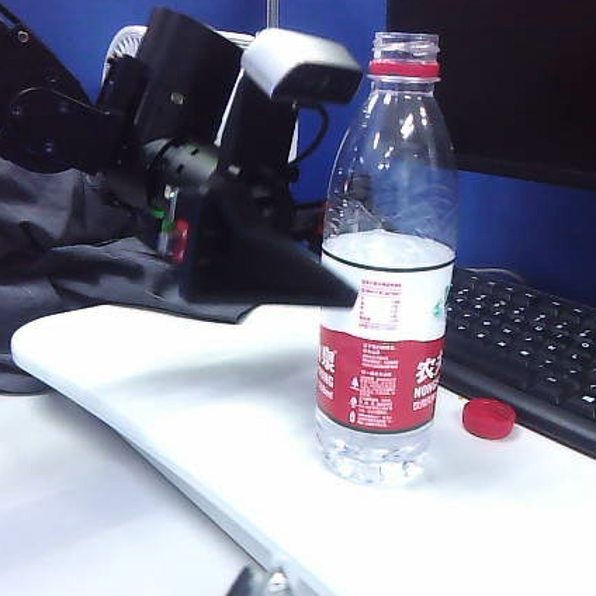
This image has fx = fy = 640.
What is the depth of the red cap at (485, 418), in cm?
39.7
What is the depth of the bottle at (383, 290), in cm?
31.6
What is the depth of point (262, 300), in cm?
31.0
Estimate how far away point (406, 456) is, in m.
0.342
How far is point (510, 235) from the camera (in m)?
0.680
